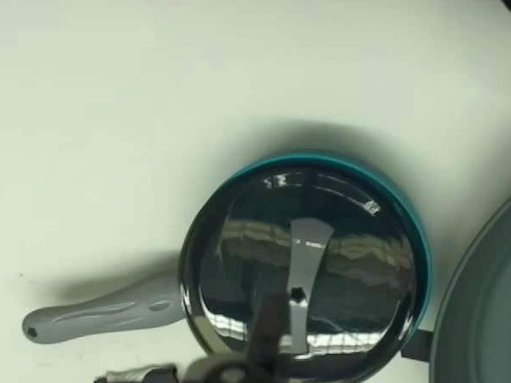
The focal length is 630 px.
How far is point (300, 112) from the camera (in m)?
0.293
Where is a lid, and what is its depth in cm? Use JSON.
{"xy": [303, 234], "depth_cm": 27.7}
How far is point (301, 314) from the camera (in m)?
0.280
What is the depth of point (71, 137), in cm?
31.1
